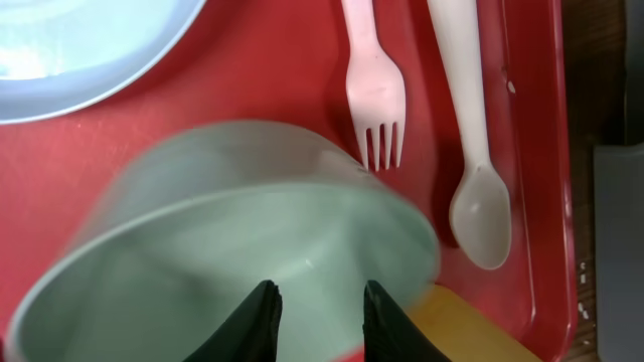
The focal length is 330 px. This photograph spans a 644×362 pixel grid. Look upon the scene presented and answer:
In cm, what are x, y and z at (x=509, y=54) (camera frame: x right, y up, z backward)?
(8.6, 5.9, -14.9)

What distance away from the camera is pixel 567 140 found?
15.4 cm

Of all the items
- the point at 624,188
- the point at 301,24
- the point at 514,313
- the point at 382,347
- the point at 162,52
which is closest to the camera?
the point at 382,347

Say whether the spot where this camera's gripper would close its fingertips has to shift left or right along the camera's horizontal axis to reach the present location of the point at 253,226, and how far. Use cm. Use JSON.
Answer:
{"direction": "left", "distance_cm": 2.9}

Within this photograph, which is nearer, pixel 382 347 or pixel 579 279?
pixel 382 347

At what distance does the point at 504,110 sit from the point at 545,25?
1.49 inches

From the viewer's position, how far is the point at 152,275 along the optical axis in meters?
0.121

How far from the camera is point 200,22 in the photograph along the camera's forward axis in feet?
0.428

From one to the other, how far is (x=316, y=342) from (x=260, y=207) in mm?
65

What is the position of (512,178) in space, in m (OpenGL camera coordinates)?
(0.098, 0.002, -0.167)

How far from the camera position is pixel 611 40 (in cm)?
15.8

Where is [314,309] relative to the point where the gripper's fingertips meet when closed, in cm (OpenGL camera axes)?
(-0.3, -2.5, -5.5)

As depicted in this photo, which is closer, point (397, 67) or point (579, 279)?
point (397, 67)

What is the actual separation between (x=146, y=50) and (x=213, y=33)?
0.027 m

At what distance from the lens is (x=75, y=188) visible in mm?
141

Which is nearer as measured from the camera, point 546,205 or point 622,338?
point 546,205

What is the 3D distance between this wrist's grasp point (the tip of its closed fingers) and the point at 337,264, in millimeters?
56

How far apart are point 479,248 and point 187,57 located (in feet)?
0.535

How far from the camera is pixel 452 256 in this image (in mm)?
175

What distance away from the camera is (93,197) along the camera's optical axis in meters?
0.143

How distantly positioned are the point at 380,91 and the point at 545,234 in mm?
119

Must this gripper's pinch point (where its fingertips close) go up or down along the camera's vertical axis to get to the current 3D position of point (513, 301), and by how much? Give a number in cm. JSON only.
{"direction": "down", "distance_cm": 3.6}

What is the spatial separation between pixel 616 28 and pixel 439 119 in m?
0.098

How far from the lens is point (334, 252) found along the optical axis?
15.0 centimetres

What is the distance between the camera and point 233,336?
6.2 cm

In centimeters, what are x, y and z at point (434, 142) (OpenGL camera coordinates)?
(5.4, 1.9, -15.7)

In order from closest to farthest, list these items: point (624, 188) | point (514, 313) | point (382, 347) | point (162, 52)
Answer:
point (382, 347) → point (162, 52) → point (624, 188) → point (514, 313)
